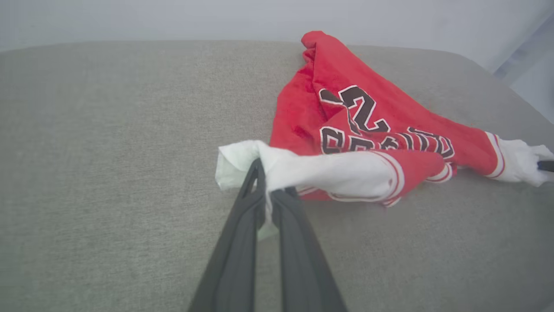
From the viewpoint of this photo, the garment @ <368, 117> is 270mm away.
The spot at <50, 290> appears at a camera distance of 147mm.
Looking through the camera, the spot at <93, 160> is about 207mm away.
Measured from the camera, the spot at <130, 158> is 213mm away.
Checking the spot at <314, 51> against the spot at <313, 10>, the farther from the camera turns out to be the spot at <313, 10>.
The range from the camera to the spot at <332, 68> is 297mm.
